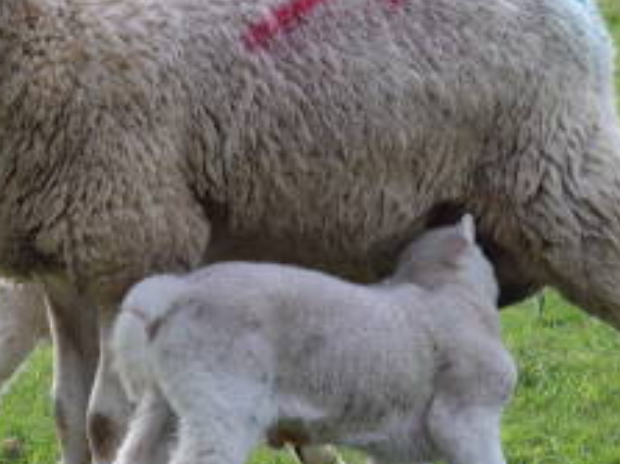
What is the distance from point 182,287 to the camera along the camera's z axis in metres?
4.41

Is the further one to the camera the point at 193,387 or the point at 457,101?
the point at 457,101

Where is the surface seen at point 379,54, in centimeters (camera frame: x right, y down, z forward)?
(19, -49, 516)

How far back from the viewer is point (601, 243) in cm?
532

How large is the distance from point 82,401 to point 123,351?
2.33 feet

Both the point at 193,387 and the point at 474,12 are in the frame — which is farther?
the point at 474,12

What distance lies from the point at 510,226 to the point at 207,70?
0.98 metres

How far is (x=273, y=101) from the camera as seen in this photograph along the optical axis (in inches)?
198

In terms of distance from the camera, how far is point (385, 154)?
5142 mm

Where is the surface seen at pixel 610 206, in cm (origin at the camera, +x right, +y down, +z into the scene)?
(85, -7, 530)

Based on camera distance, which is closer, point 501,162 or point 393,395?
point 393,395

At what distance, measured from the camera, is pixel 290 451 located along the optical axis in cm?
597

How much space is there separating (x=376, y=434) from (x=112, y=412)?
726mm

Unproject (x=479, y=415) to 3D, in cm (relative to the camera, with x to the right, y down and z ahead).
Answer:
(41, 44, 452)

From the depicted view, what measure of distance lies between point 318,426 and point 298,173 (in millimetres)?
874

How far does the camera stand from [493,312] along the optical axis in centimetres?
481

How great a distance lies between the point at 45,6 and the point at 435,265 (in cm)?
125

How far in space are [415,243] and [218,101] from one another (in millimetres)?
649

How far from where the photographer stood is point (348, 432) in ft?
14.7

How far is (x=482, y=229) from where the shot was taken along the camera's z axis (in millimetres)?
5359

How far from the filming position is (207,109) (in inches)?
196
